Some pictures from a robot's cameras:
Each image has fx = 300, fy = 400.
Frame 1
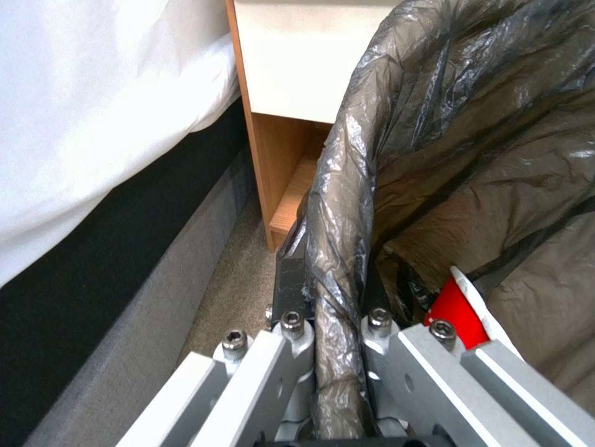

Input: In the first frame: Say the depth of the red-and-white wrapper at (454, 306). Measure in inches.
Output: 8.4 inches
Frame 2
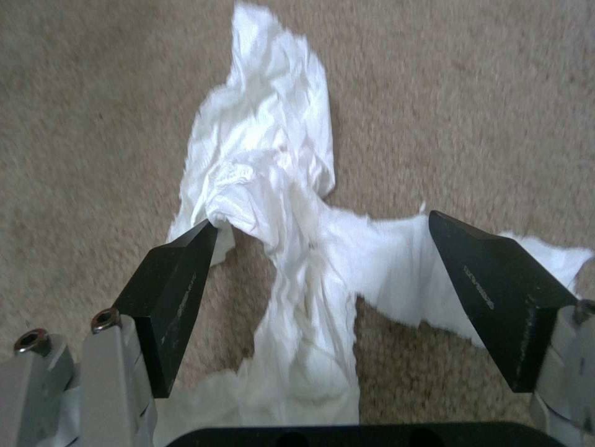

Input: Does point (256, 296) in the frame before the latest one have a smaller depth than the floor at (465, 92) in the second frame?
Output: no
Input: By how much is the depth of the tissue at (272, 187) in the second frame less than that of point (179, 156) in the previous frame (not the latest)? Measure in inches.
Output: 12.0 inches
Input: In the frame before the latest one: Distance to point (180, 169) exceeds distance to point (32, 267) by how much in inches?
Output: 6.5 inches
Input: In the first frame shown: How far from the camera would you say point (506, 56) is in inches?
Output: 5.7 inches
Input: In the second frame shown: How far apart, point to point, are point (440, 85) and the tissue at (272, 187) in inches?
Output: 3.8 inches
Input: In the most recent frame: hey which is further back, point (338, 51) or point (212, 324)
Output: point (338, 51)
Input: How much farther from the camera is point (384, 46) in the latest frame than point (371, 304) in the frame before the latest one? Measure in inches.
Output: 2.0 inches
